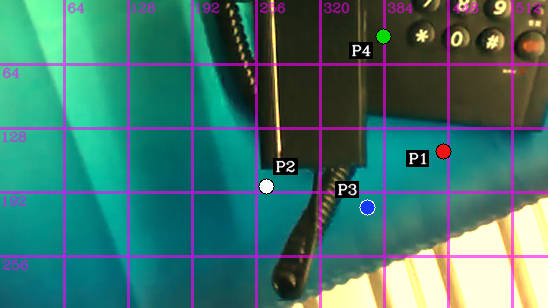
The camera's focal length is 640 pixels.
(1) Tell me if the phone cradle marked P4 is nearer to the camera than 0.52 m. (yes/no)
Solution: yes
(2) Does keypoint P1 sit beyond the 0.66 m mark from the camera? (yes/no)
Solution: no
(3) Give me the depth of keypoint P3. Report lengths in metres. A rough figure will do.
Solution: 0.36 m
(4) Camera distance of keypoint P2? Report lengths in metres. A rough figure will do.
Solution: 0.36 m
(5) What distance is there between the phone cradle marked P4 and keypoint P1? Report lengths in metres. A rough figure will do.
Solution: 0.08 m
